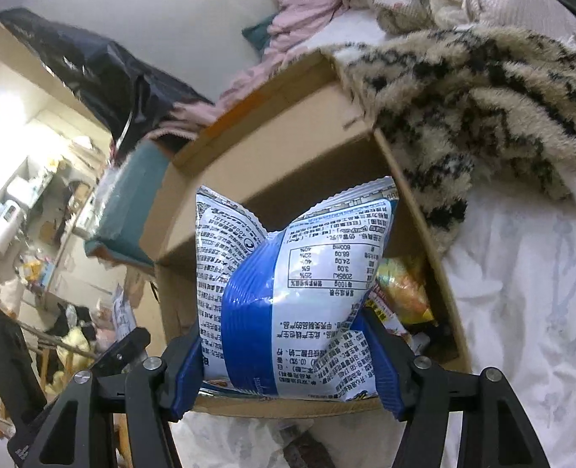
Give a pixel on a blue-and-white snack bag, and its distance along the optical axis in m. (297, 298), 0.084 m
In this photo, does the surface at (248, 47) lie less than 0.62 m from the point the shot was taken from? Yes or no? no
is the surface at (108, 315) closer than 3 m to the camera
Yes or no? yes
